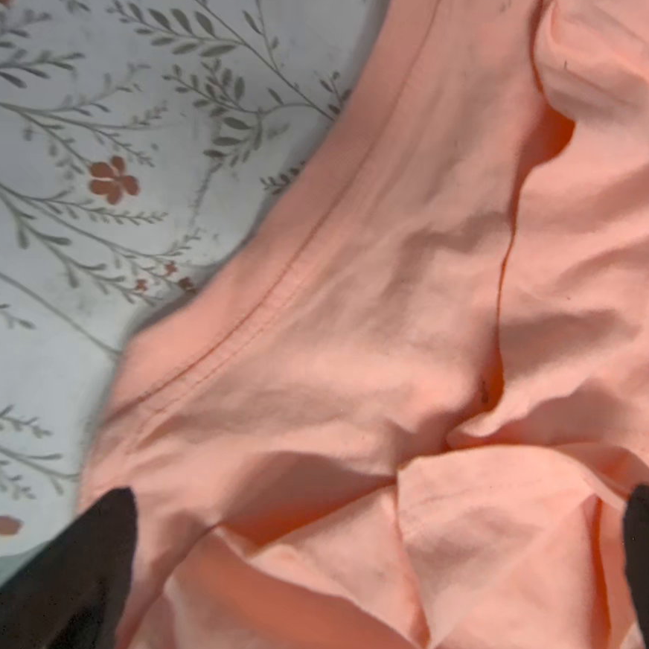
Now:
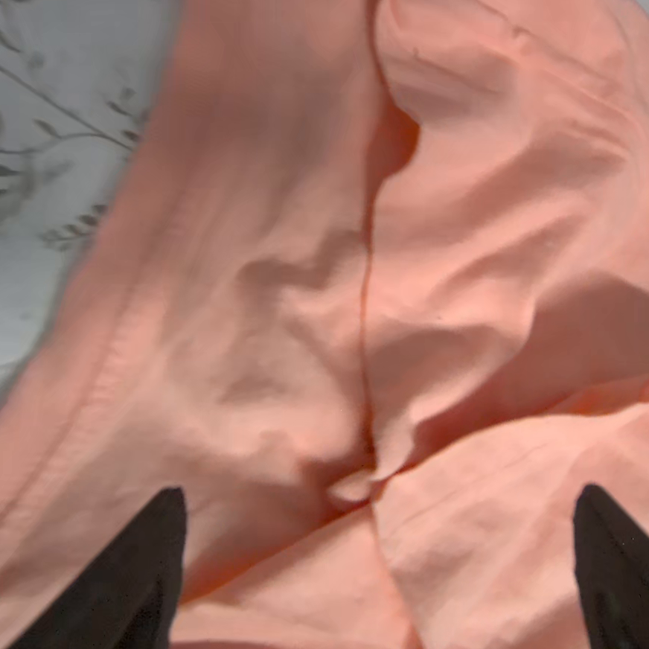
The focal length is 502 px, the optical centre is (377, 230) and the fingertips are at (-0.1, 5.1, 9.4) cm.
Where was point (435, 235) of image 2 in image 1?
[570, 223]
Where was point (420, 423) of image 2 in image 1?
[541, 389]
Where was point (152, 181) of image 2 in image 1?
[345, 145]
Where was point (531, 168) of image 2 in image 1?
out of view
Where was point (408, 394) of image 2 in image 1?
[536, 358]
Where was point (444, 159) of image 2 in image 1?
[586, 157]
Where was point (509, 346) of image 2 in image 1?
[631, 332]
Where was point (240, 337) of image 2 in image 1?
[394, 282]
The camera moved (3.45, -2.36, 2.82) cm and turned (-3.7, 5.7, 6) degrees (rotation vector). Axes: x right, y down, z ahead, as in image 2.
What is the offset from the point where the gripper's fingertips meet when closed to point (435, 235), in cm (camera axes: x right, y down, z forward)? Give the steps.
In image 1: (570, 223)
Lens distortion: small
Without the rotation = (570, 223) rotated by (3.7, -5.7, -6) degrees = (512, 174)
Shift in x = 512 - 435 = 77 px
Pixels from centre = 512 - 377 = 135 px
Depth = (focal length * move right - pixels from centre * move ahead) / shift = (502 * 3.45 - 135 * 2.82) / 77 = (1731.9 - 380.7) / 77 = 1351.2 / 77 = 17.5 cm
Right of the camera = (x - centre x) * depth / focal length = (435 - 377) * 17.5 / 502 = 2.0 cm
Down from the camera = (y - centre y) * depth / focal length = (235 - 230) * 17.5 / 502 = 0.2 cm
Offset = (right, down, depth) - fingertips = (2.0, 0.2, 17.5) - (-0.1, 5.1, 9.4) = (2.1, -4.9, 8.1) cm
Between the fingers? no
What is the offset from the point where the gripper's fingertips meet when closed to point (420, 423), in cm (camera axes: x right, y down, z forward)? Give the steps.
In image 1: (541, 389)
Lens distortion: small
Without the rotation = (541, 389) rotated by (3.7, -5.7, -6) degrees = (498, 336)
Shift in y = 336 - 423 = -87 px
Pixels from centre = 336 - 230 = 106 px
Depth = (focal length * move down - pixels from centre * move ahead) / shift = (502 * (-2.36) - 106 * 2.82) / (-87) = (-1184.72 - 298.92) / (-87) = -1483.64 / (-87) = 17.1 cm
Right of the camera ≈ 1.5 cm
Down from the camera ≈ 6.1 cm
Offset = (right, down, depth) - fingertips = (1.5, 6.1, 17.1) - (-0.1, 5.1, 9.4) = (1.6, 1.0, 7.7) cm
Between the fingers? no
